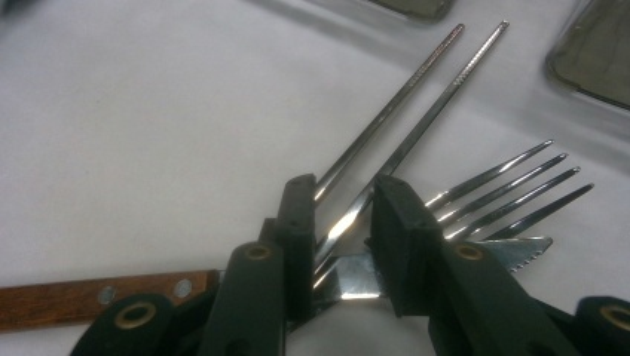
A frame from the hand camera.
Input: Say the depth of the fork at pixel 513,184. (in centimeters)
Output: Somewhere near 11.2 cm.
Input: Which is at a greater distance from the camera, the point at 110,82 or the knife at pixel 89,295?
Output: I think the point at 110,82.
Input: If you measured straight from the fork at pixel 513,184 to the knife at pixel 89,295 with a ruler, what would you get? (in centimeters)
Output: It's about 15.2 cm.
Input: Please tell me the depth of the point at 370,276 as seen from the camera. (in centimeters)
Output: I'd say 9.7 cm.
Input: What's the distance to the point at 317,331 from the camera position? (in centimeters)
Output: About 10.7 cm from the camera.
